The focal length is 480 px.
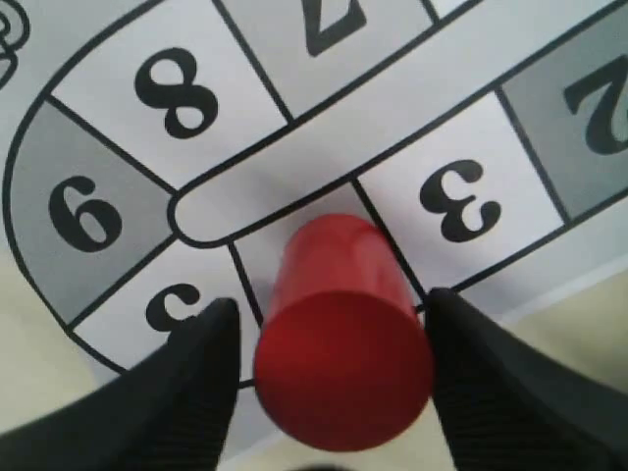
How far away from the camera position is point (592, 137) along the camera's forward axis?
0.133 m

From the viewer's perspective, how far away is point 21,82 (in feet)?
0.441

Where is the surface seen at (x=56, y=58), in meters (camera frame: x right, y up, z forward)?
(-0.070, 0.043, 0.132)

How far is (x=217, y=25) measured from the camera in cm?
12.9

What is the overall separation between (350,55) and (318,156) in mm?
28

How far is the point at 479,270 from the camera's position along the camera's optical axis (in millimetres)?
142

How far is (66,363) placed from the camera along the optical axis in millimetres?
155

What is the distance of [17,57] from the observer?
5.23 inches

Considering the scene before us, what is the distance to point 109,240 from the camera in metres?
0.144

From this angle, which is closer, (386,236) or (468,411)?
(468,411)

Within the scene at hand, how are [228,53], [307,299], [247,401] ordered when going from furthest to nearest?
[247,401], [228,53], [307,299]

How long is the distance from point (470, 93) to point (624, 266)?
0.067m

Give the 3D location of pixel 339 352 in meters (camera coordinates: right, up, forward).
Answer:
(0.005, -0.025, 0.091)

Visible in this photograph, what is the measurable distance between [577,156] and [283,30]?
8.7cm

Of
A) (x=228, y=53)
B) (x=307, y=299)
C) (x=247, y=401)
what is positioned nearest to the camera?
(x=307, y=299)

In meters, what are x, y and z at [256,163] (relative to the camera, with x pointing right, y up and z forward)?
(-0.016, 0.015, 0.137)

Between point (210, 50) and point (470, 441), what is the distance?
111 millimetres

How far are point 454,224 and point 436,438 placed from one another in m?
0.071

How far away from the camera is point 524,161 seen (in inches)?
5.29

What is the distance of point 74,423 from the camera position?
6.4cm

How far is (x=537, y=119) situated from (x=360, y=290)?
79 millimetres

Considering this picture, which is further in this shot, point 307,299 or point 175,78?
point 175,78

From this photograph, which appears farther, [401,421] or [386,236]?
[386,236]
